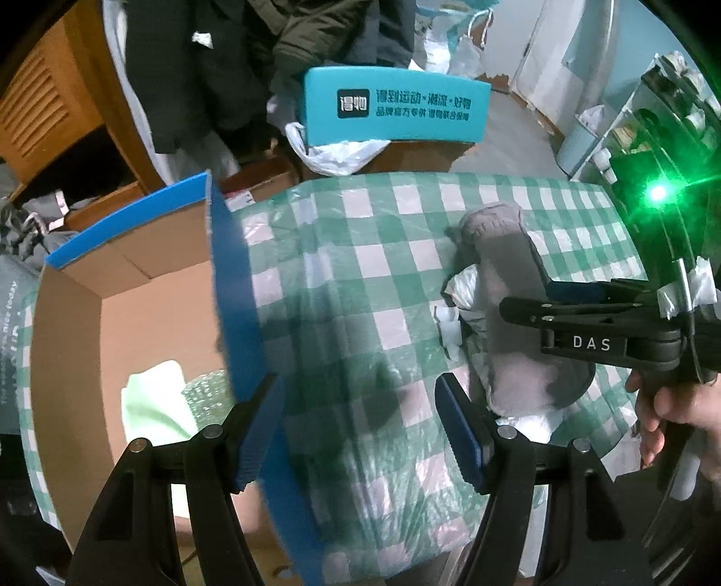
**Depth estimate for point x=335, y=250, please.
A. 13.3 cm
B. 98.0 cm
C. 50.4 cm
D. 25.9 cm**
D

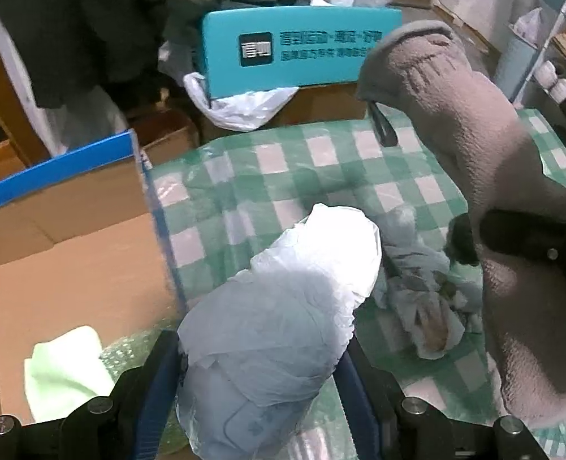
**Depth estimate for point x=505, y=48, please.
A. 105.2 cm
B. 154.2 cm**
A

